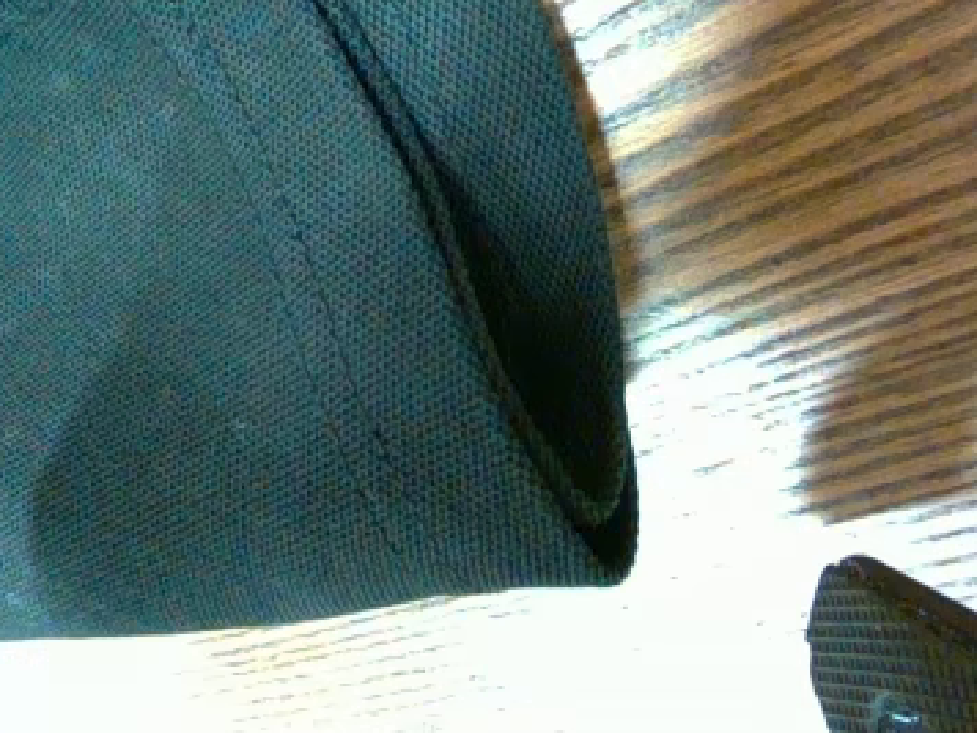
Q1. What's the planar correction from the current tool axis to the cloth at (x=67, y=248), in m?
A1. 0.043 m left and 0.026 m up.

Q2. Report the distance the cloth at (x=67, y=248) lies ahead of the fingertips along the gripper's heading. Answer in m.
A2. ~0.036 m.

